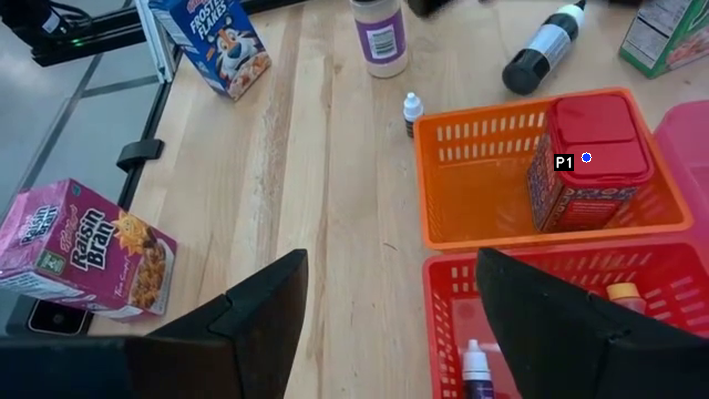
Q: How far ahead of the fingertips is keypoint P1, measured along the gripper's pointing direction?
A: Around 106 mm forward.
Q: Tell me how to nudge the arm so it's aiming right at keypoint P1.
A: That's 121 mm to the right and 7 mm up.
